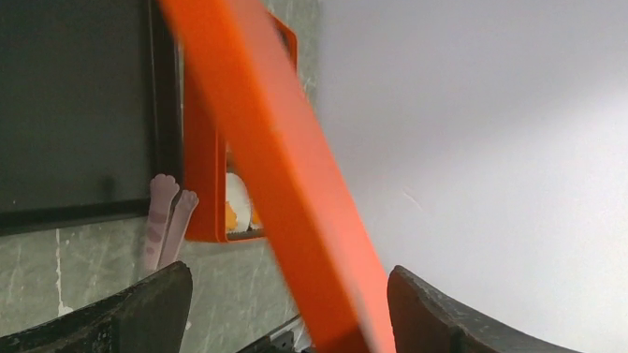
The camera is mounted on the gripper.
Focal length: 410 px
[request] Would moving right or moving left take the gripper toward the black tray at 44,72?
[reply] Left
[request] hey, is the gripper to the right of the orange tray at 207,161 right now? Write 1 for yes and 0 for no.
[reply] 1
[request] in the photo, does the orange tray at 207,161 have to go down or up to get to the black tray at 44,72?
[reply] Up
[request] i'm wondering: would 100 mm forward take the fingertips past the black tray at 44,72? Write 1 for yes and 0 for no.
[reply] 0
